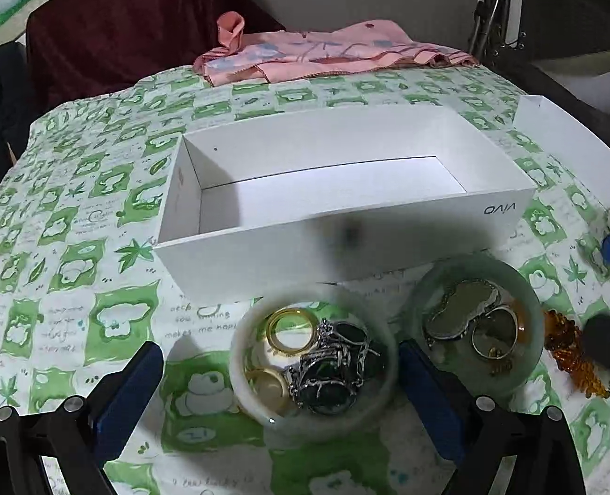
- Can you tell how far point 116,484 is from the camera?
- Roughly 0.069 m from the viewpoint.
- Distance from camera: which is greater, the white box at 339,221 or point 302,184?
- It's point 302,184.
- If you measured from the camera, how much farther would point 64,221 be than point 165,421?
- 0.084 m more distance.
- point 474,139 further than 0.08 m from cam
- yes
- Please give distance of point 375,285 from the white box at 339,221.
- Close to 0.046 m.
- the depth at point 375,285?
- About 0.134 m from the camera.
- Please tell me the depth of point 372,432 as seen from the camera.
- It's 0.091 m away.
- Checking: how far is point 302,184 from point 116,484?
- Close to 0.197 m.
